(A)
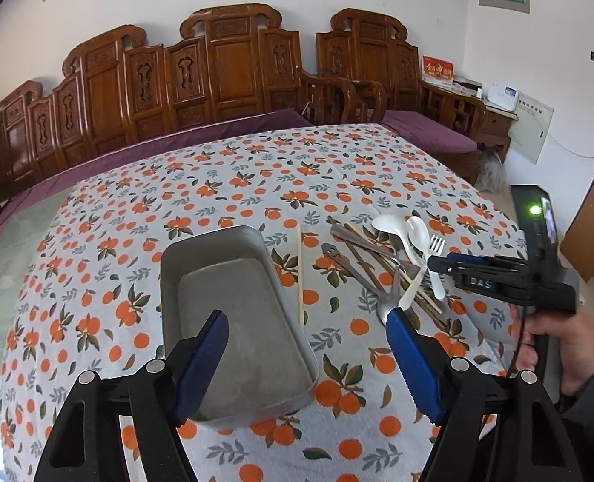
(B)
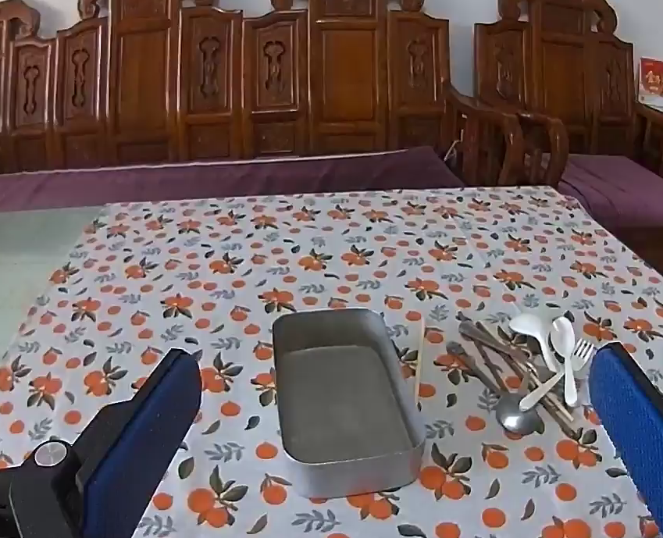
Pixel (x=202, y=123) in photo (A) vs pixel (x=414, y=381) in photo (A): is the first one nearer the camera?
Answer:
nope
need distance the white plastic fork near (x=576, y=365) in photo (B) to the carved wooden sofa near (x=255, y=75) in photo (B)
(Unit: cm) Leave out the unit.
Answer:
134.7
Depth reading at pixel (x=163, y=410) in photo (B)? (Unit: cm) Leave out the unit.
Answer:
10.4
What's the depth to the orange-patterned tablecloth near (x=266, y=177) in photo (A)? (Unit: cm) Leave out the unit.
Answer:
50.8
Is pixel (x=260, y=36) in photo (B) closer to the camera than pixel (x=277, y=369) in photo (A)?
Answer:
nope
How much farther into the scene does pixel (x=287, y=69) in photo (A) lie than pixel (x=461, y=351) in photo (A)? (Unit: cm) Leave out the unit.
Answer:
92.8
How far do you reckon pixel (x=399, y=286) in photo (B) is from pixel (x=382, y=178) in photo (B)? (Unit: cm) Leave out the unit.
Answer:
74.5
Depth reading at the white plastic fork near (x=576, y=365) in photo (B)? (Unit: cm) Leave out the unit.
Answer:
51.4
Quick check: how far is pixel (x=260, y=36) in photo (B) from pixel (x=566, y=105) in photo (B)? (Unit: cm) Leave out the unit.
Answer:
114.6
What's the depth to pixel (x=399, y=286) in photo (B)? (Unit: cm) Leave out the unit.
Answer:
68.3
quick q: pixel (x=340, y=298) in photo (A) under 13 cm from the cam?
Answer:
nope
